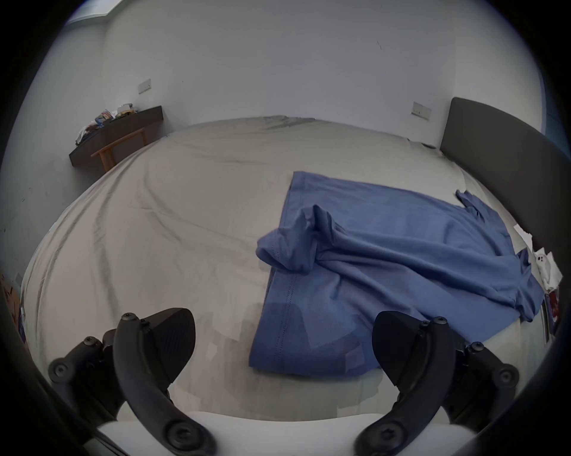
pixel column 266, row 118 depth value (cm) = 90.8
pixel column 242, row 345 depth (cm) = 10.5
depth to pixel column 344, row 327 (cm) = 11.1
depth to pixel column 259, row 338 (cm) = 10.8
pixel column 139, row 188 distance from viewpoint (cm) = 28.6
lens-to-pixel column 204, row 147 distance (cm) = 47.0
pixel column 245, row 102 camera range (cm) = 92.6
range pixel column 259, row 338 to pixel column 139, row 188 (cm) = 40.3
